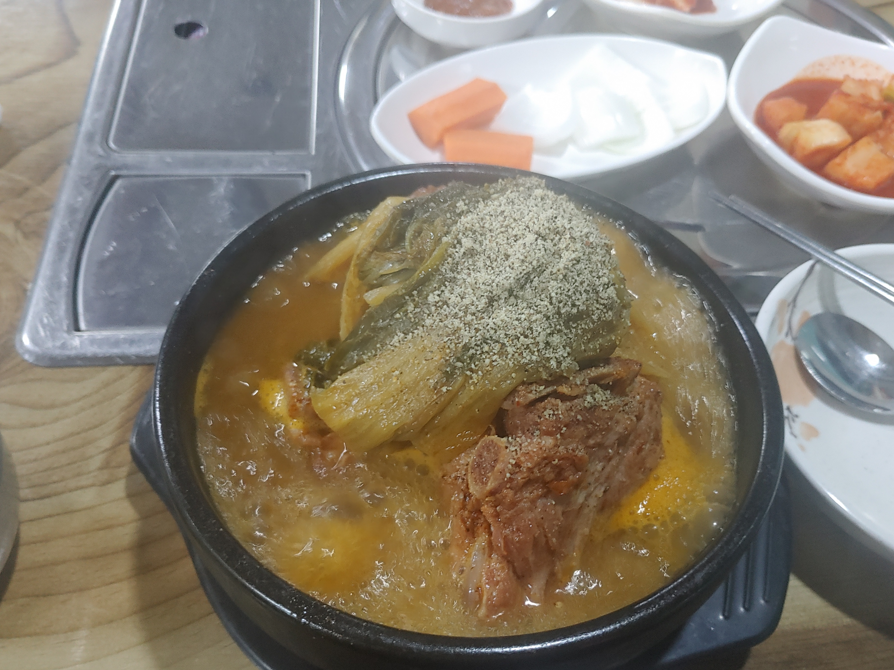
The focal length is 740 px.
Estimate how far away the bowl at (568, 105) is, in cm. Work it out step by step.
Edge pixels: (376, 105), (723, 105)
Real size ≈ 18.9 cm
Size in the image = 723 - 376 = 347 px
Depth = focal length × real size / size in the image = 740 × 18.9 / 347 = 40.3 cm
